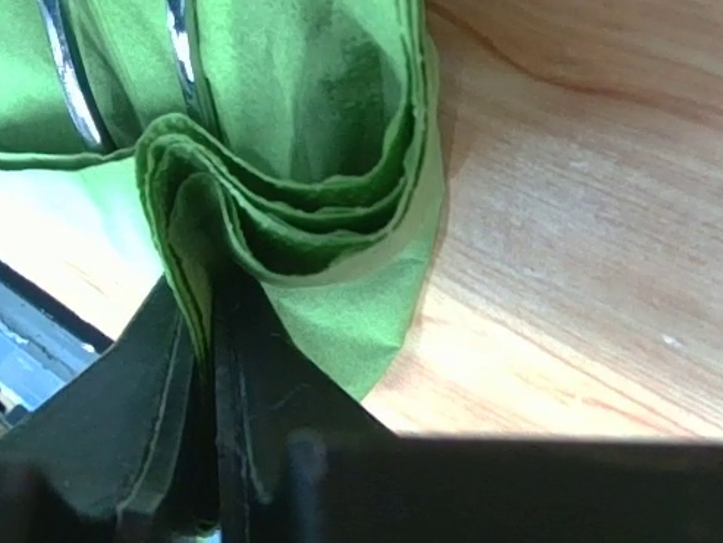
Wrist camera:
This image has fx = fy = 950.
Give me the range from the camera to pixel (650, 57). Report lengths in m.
Maybe 0.085m.
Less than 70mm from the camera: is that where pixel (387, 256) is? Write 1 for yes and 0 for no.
0
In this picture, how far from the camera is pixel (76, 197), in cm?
Pixel (76, 197) sits about 23.4cm away.
